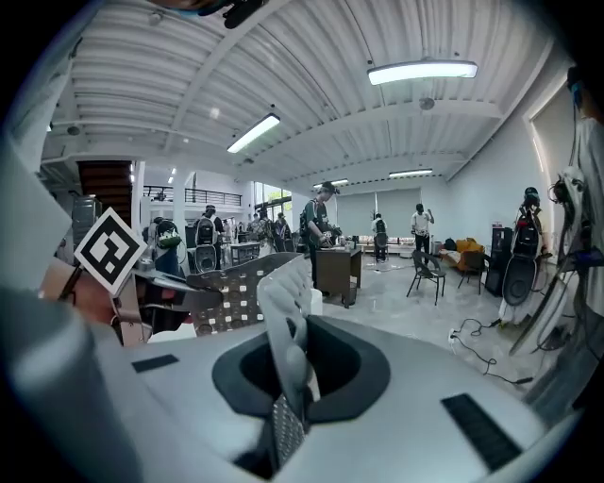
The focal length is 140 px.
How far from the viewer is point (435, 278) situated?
6.778 feet

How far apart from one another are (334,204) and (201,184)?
23.612 feet

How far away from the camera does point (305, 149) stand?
2731 mm

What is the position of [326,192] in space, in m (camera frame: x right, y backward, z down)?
(0.275, -1.845, -0.734)

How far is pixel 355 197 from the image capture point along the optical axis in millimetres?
4395

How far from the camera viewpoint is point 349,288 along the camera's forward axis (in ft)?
5.338

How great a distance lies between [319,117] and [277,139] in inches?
36.26

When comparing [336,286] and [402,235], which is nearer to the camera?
[336,286]

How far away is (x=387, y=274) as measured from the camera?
2.662 m

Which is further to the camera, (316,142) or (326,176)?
(326,176)

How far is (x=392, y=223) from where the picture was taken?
4.100 meters

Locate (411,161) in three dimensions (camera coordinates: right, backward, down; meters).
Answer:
(2.553, -2.682, -2.065)

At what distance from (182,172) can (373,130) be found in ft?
12.302

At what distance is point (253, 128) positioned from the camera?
1606 mm

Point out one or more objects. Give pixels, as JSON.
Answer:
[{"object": "mat", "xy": [282, 310]}]

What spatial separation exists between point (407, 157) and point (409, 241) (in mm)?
2489

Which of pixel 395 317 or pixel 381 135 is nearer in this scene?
pixel 395 317

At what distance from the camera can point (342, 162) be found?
333.1 centimetres
